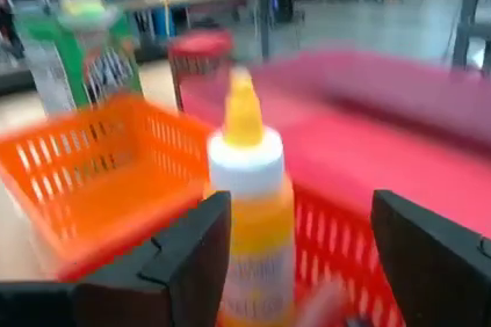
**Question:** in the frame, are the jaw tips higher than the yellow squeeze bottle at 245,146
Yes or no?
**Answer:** No.

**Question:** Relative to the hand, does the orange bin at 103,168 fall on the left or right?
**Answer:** left

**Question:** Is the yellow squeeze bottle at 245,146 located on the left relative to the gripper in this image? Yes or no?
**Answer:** Yes.

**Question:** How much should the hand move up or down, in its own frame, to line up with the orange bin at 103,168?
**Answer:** Move the gripper 6.7 centimeters down.

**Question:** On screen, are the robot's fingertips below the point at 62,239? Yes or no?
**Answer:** No.

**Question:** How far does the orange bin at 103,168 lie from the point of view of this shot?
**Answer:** Close to 29.3 centimeters.

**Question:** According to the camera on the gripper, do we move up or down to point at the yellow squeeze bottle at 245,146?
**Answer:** Move the hand up.

